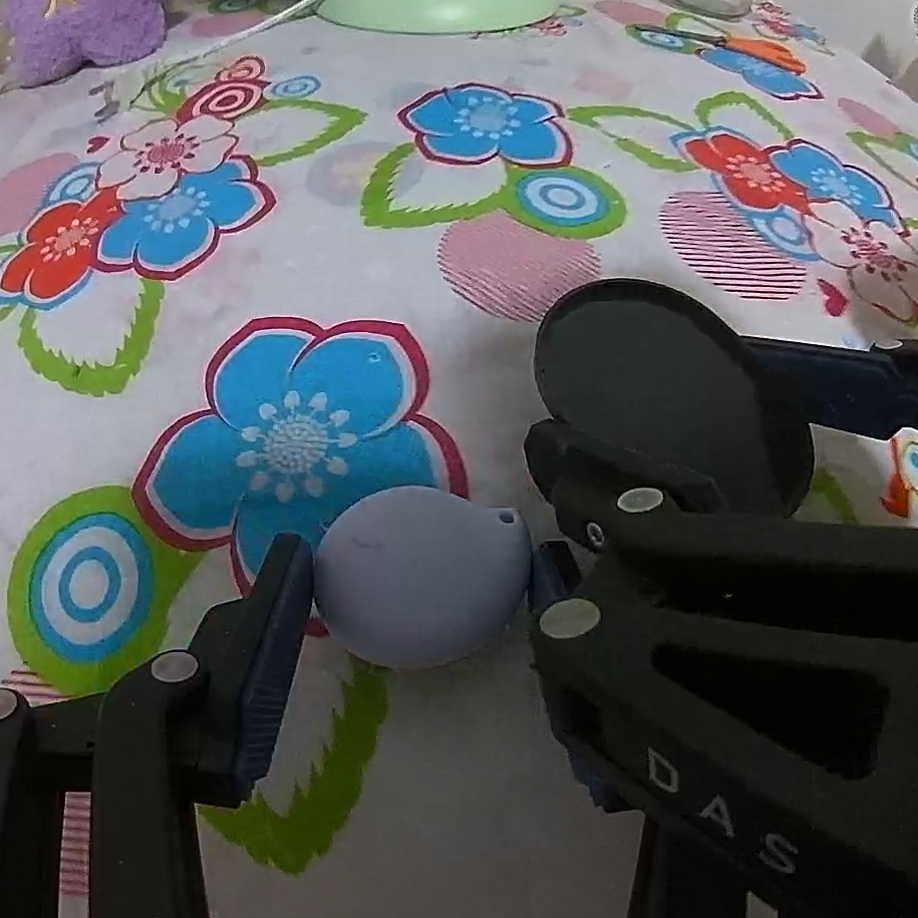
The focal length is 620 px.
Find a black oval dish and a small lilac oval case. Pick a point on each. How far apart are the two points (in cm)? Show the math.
Black oval dish: pixel (639, 367), depth ~ 13.7 cm
Small lilac oval case: pixel (421, 576), depth ~ 11.1 cm
Offset in the image plane ~ 6.5 cm
Depth offset = 13.7 - 11.1 = 2.6 cm
Distance = sqrt(offset in the image plane**2 + depth offset**2) = sqrt(6.5**2 + 2.6**2) = 7.0 cm
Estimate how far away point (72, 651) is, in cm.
12.4
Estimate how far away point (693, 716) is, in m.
0.05
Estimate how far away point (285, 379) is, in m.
0.17
